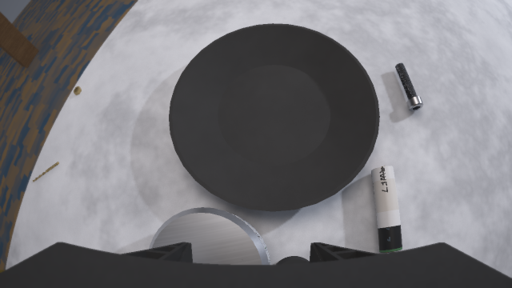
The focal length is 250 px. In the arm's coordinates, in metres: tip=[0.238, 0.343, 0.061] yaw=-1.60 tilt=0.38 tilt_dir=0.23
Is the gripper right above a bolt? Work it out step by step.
Bolt: pixel (409, 90)
Where the gripper would land: (256, 251)
Gap right in the picture ~ 0.141 m
Gap up in the picture ~ 0.128 m
Picture right, in the arm's axes = (cos(yaw), sin(yaw)) = (cos(-1.60), sin(-1.60)) = (-0.029, -1.000)
Picture up, in the arm's axes = (-sin(yaw), cos(yaw)) = (1.000, -0.029)
Move = gap right * picture right + gap up * picture up = 0.141 * (-0.029, -1.000) + 0.128 * (1.000, -0.029) = (0.124, -0.145) m
Target = tip + move = (0.238, 0.343) + (0.124, -0.145) = (0.362, 0.198) m
Length of the move = sqrt(0.124**2 + (-0.145)**2) = 0.191 m
Lined up (within 0.02 m)? 0.191 >= 0.02, so no
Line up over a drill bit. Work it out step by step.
Drill bit: pixel (47, 170)
Where the gripper would land: (256, 251)
Gap right in the picture ~ -0.240 m
Gap up in the picture ~ 0.058 m
Picture right, in the arm's axes = (cos(yaw), sin(yaw)) = (cos(-1.60), sin(-1.60)) = (-0.029, -1.000)
Picture up, in the arm's axes = (-sin(yaw), cos(yaw)) = (1.000, -0.029)
Move = gap right * picture right + gap up * picture up = -0.240 * (-0.029, -1.000) + 0.058 * (1.000, -0.029) = (0.065, 0.238) m
Target = tip + move = (0.238, 0.343) + (0.065, 0.238) = (0.303, 0.581) m
Length of the move = sqrt(0.065**2 + 0.238**2) = 0.247 m
Lined up before moving (within 0.02 m)? 0.247 >= 0.02, so no
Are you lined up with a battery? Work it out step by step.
Battery: pixel (386, 210)
Where the gripper would land: (256, 251)
Gap right in the picture ~ 0.094 m
Gap up in the picture ~ 0.023 m
Picture right, in the arm's axes = (cos(yaw), sin(yaw)) = (cos(-1.60), sin(-1.60)) = (-0.029, -1.000)
Picture up, in the arm's axes = (-sin(yaw), cos(yaw)) = (1.000, -0.029)
Move = gap right * picture right + gap up * picture up = 0.094 * (-0.029, -1.000) + 0.023 * (1.000, -0.029) = (0.020, -0.095) m
Target = tip + move = (0.238, 0.343) + (0.020, -0.095) = (0.258, 0.248) m
Length of the move = sqrt(0.020**2 + (-0.095)**2) = 0.097 m
Lined up (within 0.02 m)? 0.097 >= 0.02, so no
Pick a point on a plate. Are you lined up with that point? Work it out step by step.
Plate: pixel (274, 117)
Where the gripper would land: (256, 251)
Gap right in the picture ~ 0.013 m
Gap up in the picture ~ 0.105 m
Picture right, in the arm's axes = (cos(yaw), sin(yaw)) = (cos(-1.60), sin(-1.60)) = (-0.029, -1.000)
Picture up, in the arm's axes = (-sin(yaw), cos(yaw)) = (1.000, -0.029)
Move = gap right * picture right + gap up * picture up = 0.013 * (-0.029, -1.000) + 0.105 * (1.000, -0.029) = (0.105, -0.016) m
Target = tip + move = (0.238, 0.343) + (0.105, -0.016) = (0.343, 0.327) m
Length of the move = sqrt(0.105**2 + (-0.016)**2) = 0.106 m
Lined up (within 0.02 m)? 0.106 >= 0.02, so no
